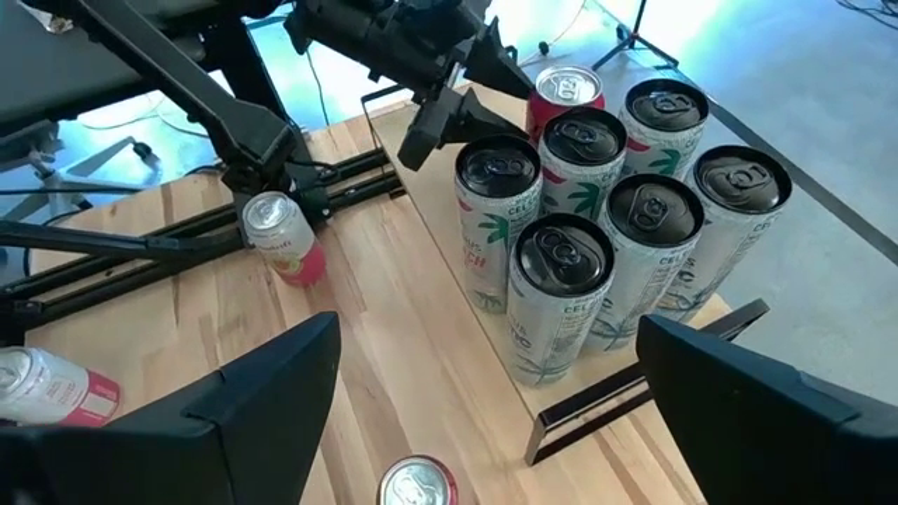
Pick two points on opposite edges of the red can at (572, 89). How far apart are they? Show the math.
True size ~ 6.9 cm
Opposite edges: (526, 114), (598, 76)
Size in pixels = sqrt((598 - 526)**2 + (114 - 76)**2) = 81 px
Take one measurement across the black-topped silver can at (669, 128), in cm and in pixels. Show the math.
True size ~ 4.9 cm
Opposite edges: (625, 125), (702, 131)
Size in pixels = sqrt((702 - 625)**2 + (131 - 125)**2) = 77 px
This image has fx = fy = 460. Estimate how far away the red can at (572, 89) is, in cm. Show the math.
Depth = focal length * true size / size in pixels = 460 * 6.9 / 81 = 39.2 cm
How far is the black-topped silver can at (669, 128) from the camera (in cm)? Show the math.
Depth = focal length * true size / size in pixels = 460 * 4.9 / 77 = 29.3 cm
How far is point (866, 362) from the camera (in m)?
1.326
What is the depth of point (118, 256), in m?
0.557
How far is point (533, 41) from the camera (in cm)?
231.5
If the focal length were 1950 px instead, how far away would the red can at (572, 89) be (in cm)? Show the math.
Depth = focal length * true size / size in pixels = 1950 * 6.9 / 81 = 166.1 cm
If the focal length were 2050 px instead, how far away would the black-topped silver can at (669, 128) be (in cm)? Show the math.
Depth = focal length * true size / size in pixels = 2050 * 4.9 / 77 = 130.5 cm
